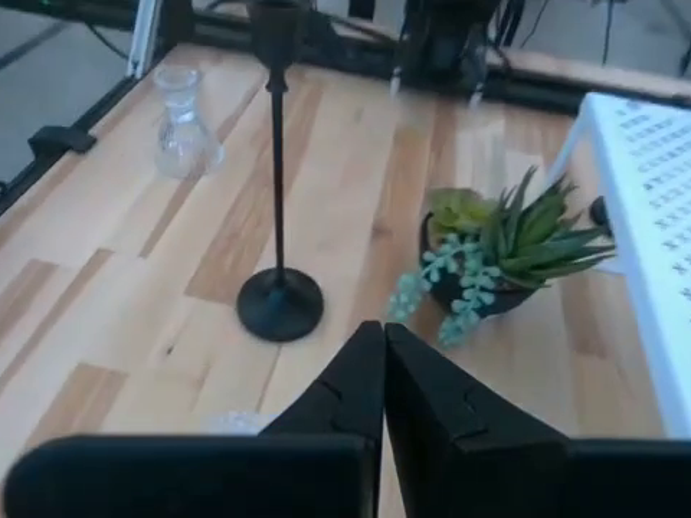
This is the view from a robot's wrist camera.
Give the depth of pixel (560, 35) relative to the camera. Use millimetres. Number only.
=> 2803
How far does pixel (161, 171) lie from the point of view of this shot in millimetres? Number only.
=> 459
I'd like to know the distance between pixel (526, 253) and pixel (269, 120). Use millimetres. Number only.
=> 343
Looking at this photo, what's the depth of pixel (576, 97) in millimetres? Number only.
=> 612
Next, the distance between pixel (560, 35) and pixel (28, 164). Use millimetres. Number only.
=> 3101
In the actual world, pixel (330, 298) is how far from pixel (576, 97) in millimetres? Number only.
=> 459
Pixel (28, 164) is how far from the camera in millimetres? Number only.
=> 447
